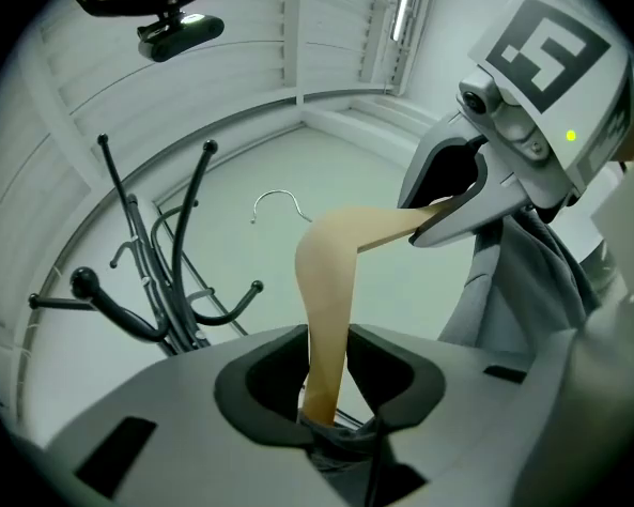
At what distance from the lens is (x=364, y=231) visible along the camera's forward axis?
12.2 centimetres

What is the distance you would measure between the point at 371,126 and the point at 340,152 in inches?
17.84

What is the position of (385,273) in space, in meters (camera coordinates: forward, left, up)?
(0.715, -0.320, -0.095)

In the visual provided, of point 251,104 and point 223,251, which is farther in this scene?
point 251,104

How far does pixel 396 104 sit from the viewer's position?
1948 mm

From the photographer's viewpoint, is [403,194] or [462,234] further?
[403,194]

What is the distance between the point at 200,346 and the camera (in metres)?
0.136

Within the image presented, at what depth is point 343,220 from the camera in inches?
4.92

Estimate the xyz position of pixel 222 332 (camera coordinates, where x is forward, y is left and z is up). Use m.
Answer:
(0.539, 0.359, -0.300)

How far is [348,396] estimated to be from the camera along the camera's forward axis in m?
0.479

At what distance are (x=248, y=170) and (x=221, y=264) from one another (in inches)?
29.62

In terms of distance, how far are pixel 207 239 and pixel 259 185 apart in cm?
46.8

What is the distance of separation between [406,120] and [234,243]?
245.6 cm

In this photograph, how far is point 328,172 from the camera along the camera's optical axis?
1079 millimetres

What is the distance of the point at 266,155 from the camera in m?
1.164

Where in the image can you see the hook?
(281,191)

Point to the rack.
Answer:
(165,286)

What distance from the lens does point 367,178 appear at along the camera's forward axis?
3.523 feet

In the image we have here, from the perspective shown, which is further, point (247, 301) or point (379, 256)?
point (379, 256)
